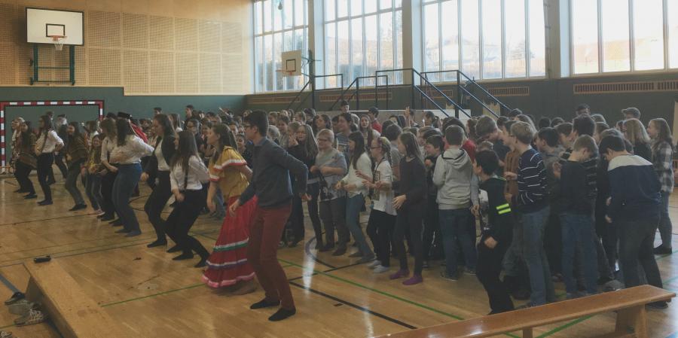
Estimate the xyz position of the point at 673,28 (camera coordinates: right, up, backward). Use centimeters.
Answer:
(768, 323, -1351)

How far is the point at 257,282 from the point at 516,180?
2717mm

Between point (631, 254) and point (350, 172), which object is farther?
point (350, 172)

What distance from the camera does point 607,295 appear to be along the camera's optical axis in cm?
406

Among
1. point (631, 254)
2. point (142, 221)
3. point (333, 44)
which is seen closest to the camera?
point (631, 254)

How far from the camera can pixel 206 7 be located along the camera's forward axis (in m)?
24.0

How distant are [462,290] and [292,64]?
55.9 feet

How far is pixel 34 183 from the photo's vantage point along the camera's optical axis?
50.6 ft

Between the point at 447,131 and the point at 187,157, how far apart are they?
2879 millimetres

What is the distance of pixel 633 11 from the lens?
46.3 ft

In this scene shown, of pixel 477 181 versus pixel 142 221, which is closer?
pixel 477 181

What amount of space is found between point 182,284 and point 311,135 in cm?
236

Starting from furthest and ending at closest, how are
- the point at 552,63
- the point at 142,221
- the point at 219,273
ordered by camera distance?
the point at 552,63
the point at 142,221
the point at 219,273

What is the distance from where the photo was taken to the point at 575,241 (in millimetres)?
5125

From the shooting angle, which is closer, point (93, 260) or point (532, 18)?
point (93, 260)

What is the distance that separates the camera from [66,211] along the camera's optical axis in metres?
10.8

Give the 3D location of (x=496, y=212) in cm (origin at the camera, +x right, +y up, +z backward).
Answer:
(119, -33, -445)

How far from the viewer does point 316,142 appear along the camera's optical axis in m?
7.20

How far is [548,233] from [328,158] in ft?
8.28

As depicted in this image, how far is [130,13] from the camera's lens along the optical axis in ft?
72.4

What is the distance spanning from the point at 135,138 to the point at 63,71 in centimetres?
1409

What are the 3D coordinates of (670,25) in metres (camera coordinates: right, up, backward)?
(7.64, 3.31, -13.55)

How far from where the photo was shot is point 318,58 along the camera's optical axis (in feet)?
72.8
